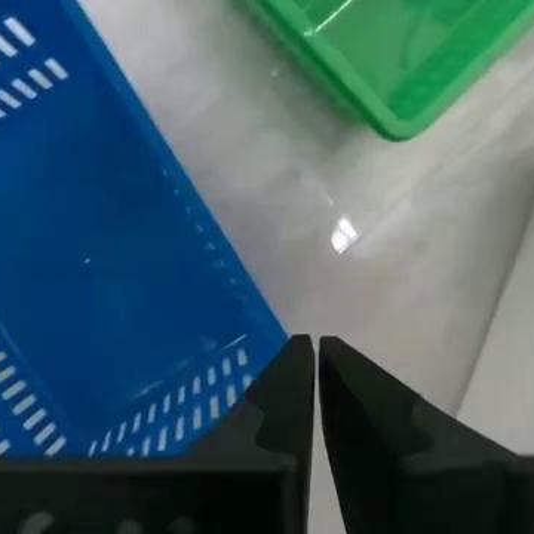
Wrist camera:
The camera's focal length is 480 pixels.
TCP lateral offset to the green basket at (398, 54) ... 4.4 centimetres to the right
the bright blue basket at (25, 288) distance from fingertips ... 15.9 centimetres
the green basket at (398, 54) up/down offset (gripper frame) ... 7.4 centimetres up
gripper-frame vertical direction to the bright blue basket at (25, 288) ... down
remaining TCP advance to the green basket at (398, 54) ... 13.4 centimetres
